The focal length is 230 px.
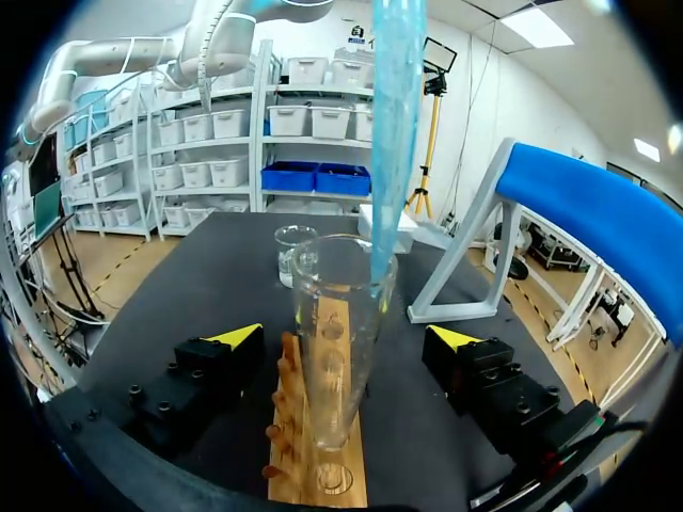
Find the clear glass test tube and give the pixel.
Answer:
[338,353]

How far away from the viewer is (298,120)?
1400 millimetres

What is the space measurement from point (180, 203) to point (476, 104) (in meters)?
3.439

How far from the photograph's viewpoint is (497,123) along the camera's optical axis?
192.2 centimetres

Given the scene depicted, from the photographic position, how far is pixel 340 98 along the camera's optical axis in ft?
5.577

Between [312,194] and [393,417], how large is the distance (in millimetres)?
1646

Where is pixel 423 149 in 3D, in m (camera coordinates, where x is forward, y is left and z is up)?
(2.035, -0.779, 1.007)

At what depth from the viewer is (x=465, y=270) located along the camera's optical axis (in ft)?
1.458

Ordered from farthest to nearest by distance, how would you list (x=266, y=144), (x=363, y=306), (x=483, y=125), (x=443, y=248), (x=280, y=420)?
1. (x=483, y=125)
2. (x=266, y=144)
3. (x=443, y=248)
4. (x=280, y=420)
5. (x=363, y=306)

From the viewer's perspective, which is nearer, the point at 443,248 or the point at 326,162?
the point at 443,248

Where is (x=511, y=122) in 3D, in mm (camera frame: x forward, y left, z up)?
(1900, -2065, 1586)

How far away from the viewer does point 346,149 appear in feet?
6.801

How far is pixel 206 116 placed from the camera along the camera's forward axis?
136.3cm

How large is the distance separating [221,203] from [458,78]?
2.791 metres

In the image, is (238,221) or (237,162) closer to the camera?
(238,221)

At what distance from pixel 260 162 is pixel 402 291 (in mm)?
1612

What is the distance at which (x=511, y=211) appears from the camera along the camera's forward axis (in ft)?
0.751

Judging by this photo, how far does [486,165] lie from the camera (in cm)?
218.3
